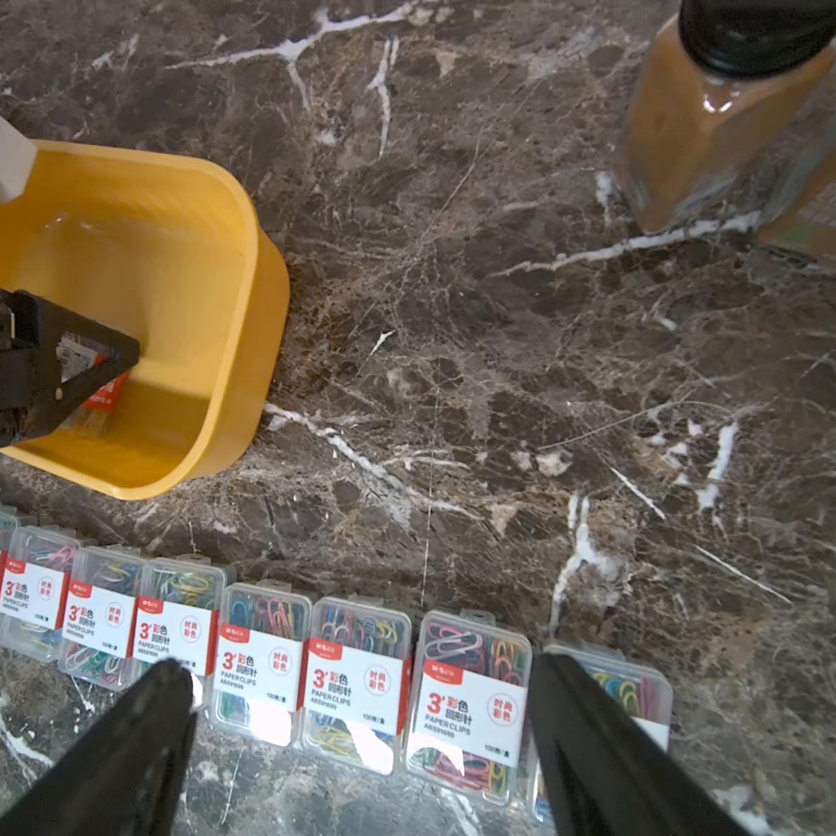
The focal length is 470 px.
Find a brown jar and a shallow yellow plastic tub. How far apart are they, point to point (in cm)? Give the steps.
Brown jar: at (738, 62), depth ≈ 14.1 cm
Shallow yellow plastic tub: at (129, 233), depth ≈ 32.2 cm
Difference across the image ≈ 27.4 cm
Depth difference = 32.2 − 14.1 = 18.1 cm
Distance = √(difference across the image² + depth difference²) = √(27.4² + 18.1²) = 32.8 cm
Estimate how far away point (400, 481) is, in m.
0.26
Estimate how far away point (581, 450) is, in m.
0.23
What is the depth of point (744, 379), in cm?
21.6
